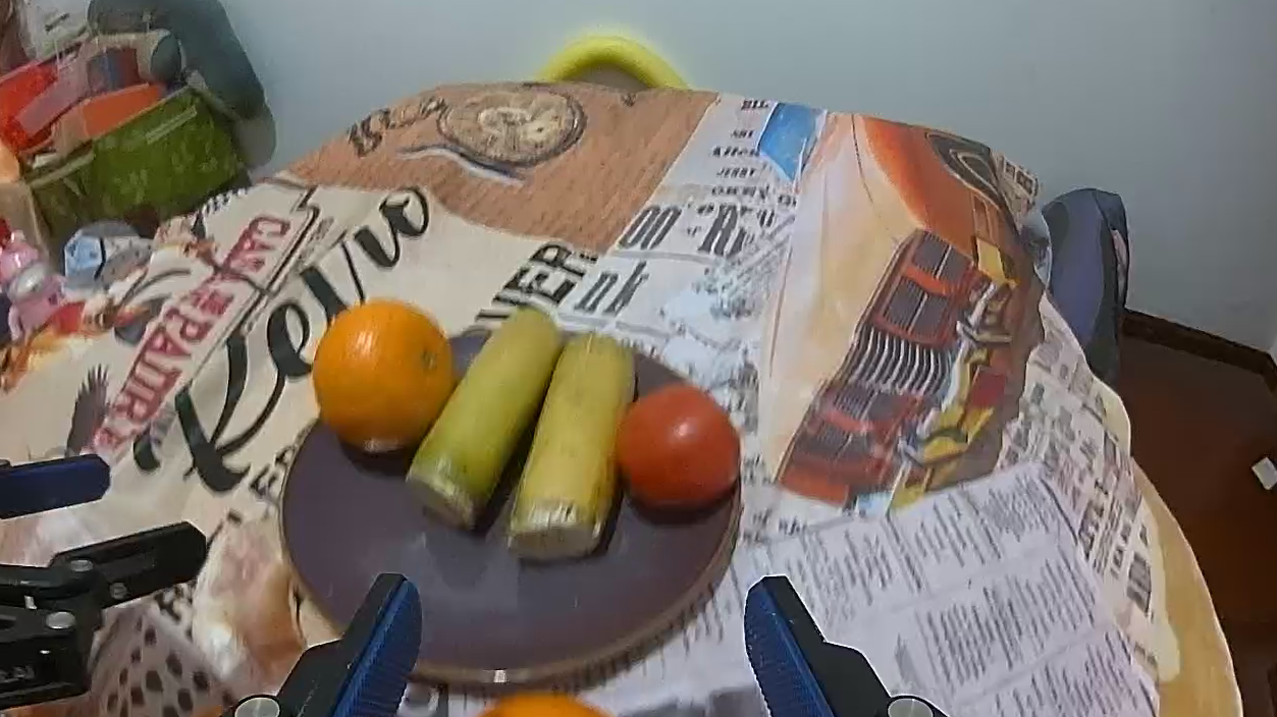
The image puts the red tomato near 679,443 at a depth of 23 centimeters.
The image puts the dark round plate at a depth of 23 centimeters.
The image puts the newspaper-print cloth at a depth of 25 centimeters.
